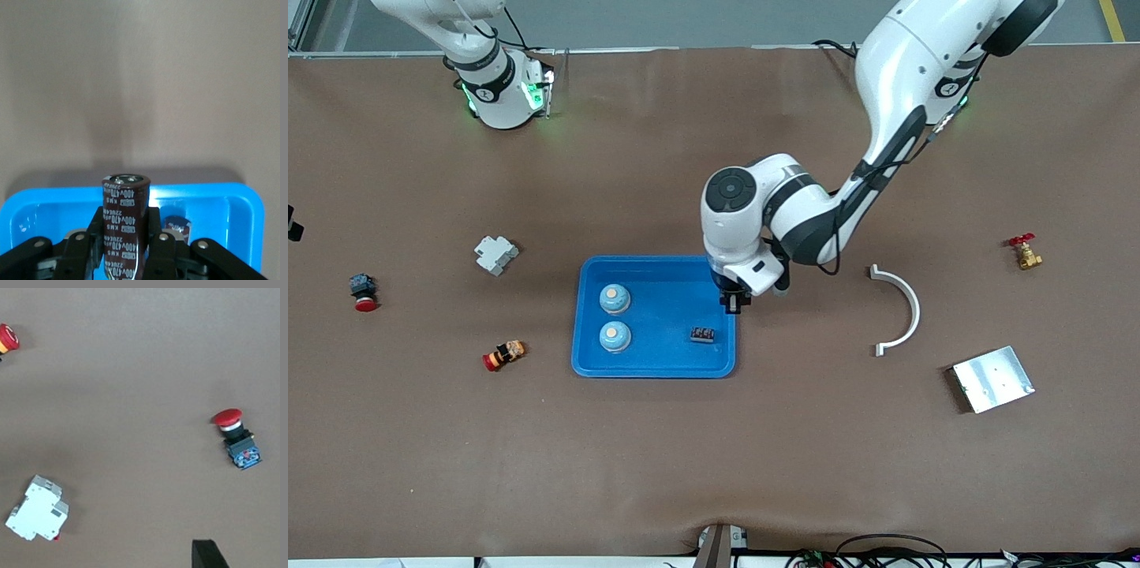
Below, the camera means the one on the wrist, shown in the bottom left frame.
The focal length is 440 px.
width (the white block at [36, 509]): 65 mm
